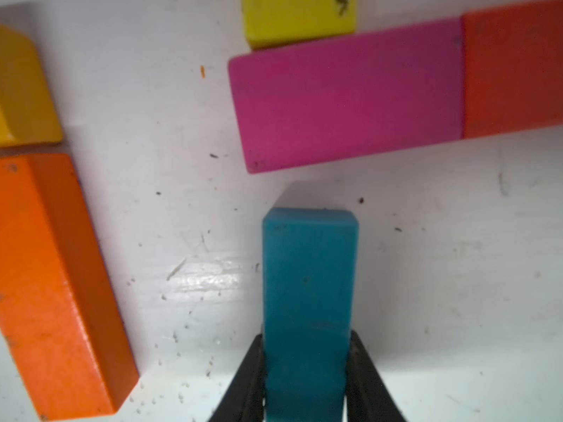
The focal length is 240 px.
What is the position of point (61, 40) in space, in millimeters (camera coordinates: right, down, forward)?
(-64, -46, 74)

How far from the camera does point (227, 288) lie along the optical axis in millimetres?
91

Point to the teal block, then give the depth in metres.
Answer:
(310, 292), 0.071 metres

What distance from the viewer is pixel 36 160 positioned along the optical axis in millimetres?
72

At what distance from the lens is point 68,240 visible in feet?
0.262

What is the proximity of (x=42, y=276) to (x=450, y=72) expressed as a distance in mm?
130

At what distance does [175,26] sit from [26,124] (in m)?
0.049

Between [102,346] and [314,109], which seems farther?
[102,346]

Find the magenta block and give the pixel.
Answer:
[347, 98]

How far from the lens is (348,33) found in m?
0.059

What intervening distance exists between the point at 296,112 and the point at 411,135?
3.2 centimetres

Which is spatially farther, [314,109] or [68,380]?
[68,380]

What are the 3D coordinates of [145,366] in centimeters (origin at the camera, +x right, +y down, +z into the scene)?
(-5.5, 6.0, 10.2)

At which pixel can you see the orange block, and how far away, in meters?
[35, 273], 0.079 meters

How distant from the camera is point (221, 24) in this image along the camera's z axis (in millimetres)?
70

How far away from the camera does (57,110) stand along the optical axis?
7.9 cm

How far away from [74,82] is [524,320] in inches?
6.80

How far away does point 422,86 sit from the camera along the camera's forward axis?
2.31 inches

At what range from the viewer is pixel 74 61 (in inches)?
2.94
